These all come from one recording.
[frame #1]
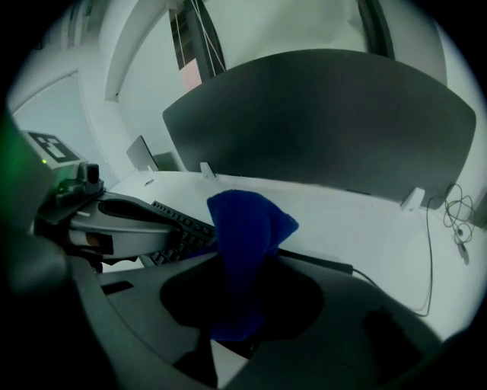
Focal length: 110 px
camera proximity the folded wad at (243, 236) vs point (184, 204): the folded wad at (243, 236)
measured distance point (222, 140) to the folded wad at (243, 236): 9.8in
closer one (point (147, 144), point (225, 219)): point (225, 219)
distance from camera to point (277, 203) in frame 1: 8.8in
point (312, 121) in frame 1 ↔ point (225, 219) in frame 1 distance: 7.8in
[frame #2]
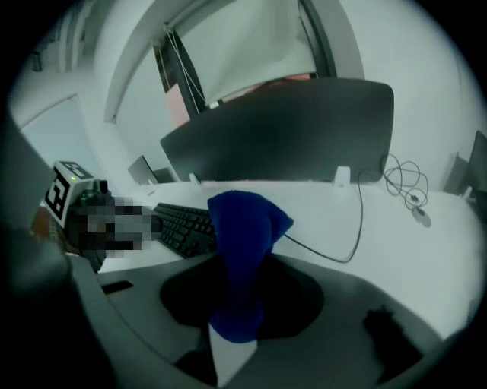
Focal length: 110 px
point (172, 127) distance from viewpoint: 23.7in
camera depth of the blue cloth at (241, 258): 3.0in
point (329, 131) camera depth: 7.9in
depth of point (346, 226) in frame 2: 6.8in
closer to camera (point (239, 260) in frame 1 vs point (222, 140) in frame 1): point (239, 260) in frame 1
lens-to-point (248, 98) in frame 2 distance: 8.8in
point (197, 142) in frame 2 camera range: 14.3in
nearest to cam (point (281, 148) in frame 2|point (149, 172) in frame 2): point (281, 148) in frame 2
